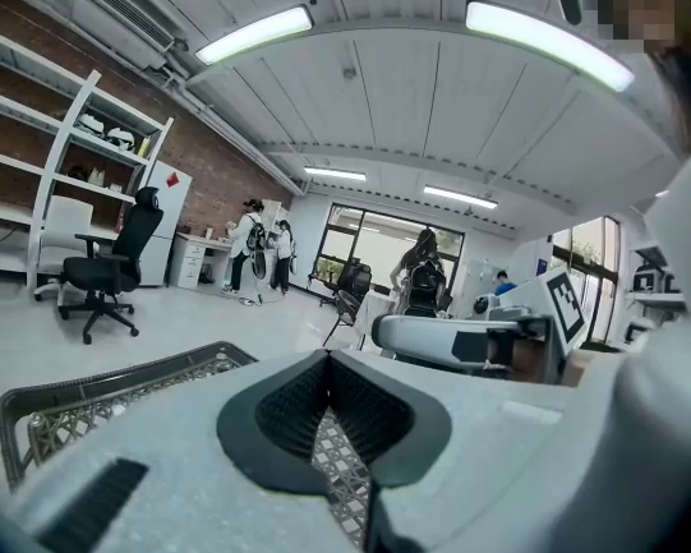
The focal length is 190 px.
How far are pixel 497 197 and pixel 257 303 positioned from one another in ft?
14.812

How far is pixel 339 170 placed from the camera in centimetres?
302.9

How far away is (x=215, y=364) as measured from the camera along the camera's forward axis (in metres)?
0.449

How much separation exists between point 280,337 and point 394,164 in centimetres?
287.2

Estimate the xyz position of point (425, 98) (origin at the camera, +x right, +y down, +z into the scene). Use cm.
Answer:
(88.4, -180.5, 146.1)

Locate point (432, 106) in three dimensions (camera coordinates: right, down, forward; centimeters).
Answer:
(97.6, -177.6, 153.3)

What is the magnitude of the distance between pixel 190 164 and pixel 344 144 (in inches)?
97.02

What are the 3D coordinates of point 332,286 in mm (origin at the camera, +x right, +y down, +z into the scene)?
(-284, 232, 4335)

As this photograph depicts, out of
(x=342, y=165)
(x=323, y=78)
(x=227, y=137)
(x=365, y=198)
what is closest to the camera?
(x=323, y=78)

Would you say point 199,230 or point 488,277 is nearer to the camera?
point 199,230

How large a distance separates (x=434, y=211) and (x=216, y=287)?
15.813ft

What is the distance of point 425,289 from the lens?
1.648 m

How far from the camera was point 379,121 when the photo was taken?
2016 mm

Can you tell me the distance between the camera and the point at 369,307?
2.087 metres

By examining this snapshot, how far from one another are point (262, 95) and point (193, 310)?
292.9cm

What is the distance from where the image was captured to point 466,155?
2122 mm

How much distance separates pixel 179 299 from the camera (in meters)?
1.883

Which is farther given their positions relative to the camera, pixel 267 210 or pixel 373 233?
pixel 373 233

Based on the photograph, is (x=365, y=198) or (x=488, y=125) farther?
(x=365, y=198)

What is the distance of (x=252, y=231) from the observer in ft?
8.561

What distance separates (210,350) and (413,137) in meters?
2.962

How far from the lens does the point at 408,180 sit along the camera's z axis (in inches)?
133.17

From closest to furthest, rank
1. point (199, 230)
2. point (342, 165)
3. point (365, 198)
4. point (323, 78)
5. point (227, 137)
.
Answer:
point (323, 78) → point (227, 137) → point (199, 230) → point (342, 165) → point (365, 198)
